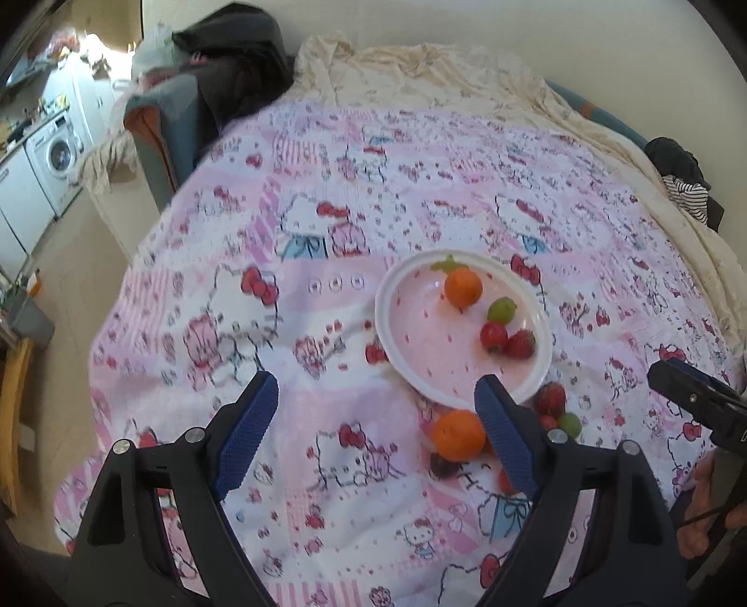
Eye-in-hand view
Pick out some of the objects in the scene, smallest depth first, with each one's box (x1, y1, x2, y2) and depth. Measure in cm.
- red round fruit: [498, 468, 518, 495], 18.5 cm
- orange fruit: [431, 410, 486, 462], 19.3 cm
- dark purple fruit: [430, 452, 460, 480], 20.6 cm
- green round fruit: [557, 413, 582, 440], 21.2 cm
- red round fruit: [539, 415, 559, 431], 21.4 cm
- red strawberry: [535, 381, 566, 418], 22.9 cm
- red strawberry: [503, 329, 536, 359], 26.5 cm
- red round fruit: [479, 322, 508, 353], 27.3 cm
- pink plate: [375, 250, 552, 410], 28.7 cm
- orange fruit: [444, 267, 483, 309], 29.3 cm
- green round fruit: [487, 296, 516, 325], 29.5 cm

